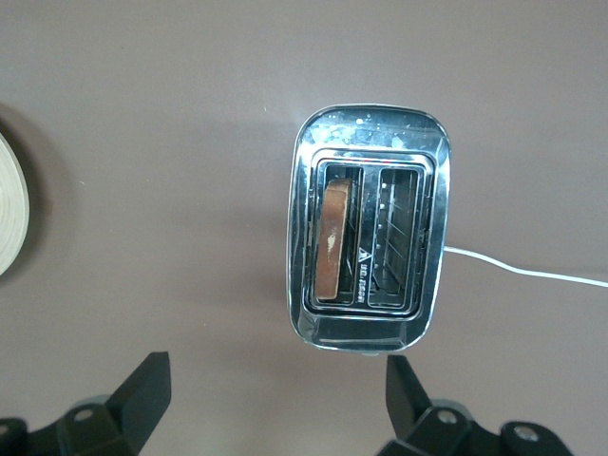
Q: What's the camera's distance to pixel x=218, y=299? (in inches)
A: 22.5 in
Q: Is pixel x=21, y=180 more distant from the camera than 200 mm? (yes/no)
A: yes
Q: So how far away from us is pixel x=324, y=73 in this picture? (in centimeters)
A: 50.9 cm
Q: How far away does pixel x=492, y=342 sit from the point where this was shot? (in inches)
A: 22.5 in
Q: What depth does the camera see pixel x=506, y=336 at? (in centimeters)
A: 56.9 cm
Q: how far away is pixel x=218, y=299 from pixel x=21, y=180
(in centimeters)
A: 32.0 cm
